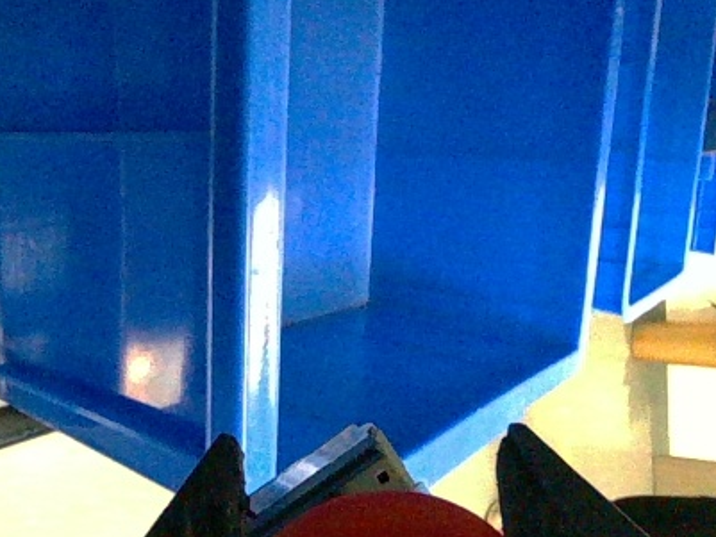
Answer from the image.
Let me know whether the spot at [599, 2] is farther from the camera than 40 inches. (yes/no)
no
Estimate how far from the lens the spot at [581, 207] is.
20.7 inches
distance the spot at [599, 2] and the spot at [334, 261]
10.3 inches
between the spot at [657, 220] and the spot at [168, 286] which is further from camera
the spot at [657, 220]
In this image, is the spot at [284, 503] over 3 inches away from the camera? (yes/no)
yes
